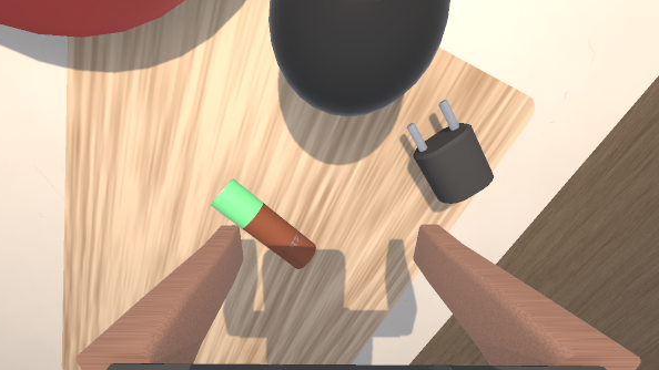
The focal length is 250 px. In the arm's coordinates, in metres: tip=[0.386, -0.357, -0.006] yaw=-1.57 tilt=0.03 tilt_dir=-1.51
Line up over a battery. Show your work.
Battery: pixel (264, 224)
Where the gripper would land: (321, 208)
Error right in the image ≈ -0.035 m
Error up in the image ≈ -0.001 m
Image right, in the arm's axes = (cos(yaw), sin(yaw)) = (cos(-1.57), sin(-1.57)) = (0.001, -1.000)
Image up, in the arm's axes = (-sin(yaw), cos(yaw)) = (1.000, 0.001)
Move = error right * image right + error up * image up = -0.035 * (0.001, -1.000) + (-0.001) * (1.000, 0.001) = (-0.001, 0.035) m
Goal = tip + move = (0.386, -0.357) + (-0.001, 0.035) = (0.385, -0.322) m
Length of the move = sqrt((-0.001)^2 + 0.035^2) = 0.035 m
Lined up before moving (within 0.02 m)? 0.035 >= 0.02, so no
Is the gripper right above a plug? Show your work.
Plug: pixel (452, 160)
Where the gripper would land: (321, 208)
Error right in the image ≈ 0.067 m
Error up in the image ≈ 0.037 m
Image right, in the arm's axes = (cos(yaw), sin(yaw)) = (cos(-1.57), sin(-1.57)) = (0.001, -1.000)
Image up, in the arm's axes = (-sin(yaw), cos(yaw)) = (1.000, 0.001)
Move = error right * image right + error up * image up = 0.067 * (0.001, -1.000) + 0.037 * (1.000, 0.001) = (0.037, -0.067) m
Goal = tip + move = (0.386, -0.357) + (0.037, -0.067) = (0.423, -0.424) m
Length of the move = sqrt(0.037^2 + (-0.067)^2) = 0.077 m
Lined up (within 0.02 m)? 0.077 >= 0.02, so no
